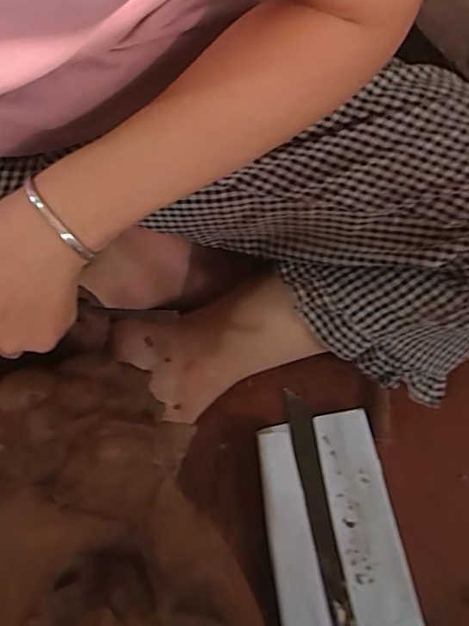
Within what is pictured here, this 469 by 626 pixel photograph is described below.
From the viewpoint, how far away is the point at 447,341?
0.464 m

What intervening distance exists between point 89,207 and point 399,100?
23.6cm

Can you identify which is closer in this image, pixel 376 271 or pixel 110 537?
pixel 110 537

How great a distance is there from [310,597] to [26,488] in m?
0.301

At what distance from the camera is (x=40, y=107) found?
294 millimetres

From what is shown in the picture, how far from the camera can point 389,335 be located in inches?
17.47

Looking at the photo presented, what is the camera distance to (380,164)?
1.218ft

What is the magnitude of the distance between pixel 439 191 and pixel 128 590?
334 millimetres

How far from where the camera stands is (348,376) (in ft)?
1.775

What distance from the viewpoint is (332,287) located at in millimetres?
443

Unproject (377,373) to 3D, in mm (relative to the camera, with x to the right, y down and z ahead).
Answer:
(121, 48, 479)

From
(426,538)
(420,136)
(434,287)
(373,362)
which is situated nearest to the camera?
(420,136)

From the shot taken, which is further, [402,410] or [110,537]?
[402,410]

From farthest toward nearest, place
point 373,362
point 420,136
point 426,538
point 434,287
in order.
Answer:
1. point 426,538
2. point 373,362
3. point 434,287
4. point 420,136

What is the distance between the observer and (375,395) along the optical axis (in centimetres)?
54.2

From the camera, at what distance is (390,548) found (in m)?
0.531

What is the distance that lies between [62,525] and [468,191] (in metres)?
0.340

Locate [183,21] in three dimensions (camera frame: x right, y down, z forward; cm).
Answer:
(-3.1, -18.0, 30.4)

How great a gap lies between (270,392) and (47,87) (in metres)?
0.360

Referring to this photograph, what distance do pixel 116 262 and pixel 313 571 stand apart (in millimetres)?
325

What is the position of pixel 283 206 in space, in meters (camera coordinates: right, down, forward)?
(0.037, -0.082, 0.399)

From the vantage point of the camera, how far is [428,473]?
0.549 m

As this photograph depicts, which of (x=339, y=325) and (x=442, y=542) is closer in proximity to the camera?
(x=339, y=325)
